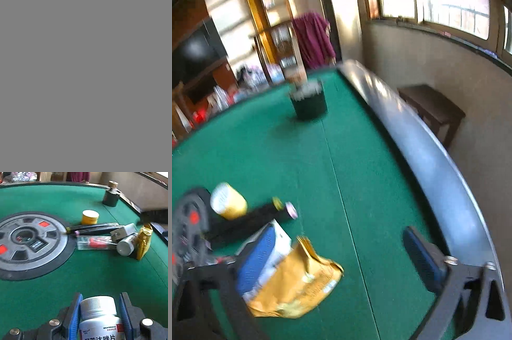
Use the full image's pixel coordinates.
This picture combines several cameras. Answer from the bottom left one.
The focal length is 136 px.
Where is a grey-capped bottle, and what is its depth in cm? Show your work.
Position in the image: (126, 246)
Edge pixels: (117, 252), (136, 240)
Apparent size = sqrt((136 - 117)^2 + (252 - 240)^2) = 22 px
Real size ≈ 4.9 cm
Distance from the camera = focal length * real size / apparent size = 136 * 4.9 / 22 = 30.3 cm
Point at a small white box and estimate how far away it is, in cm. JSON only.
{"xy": [123, 231], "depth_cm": 29.3}
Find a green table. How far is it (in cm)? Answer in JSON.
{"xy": [61, 289], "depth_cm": 20.2}
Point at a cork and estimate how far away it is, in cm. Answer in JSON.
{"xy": [113, 184], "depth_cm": 43.7}
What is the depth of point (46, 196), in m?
0.419
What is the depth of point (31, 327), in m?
0.148
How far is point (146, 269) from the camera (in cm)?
28.5
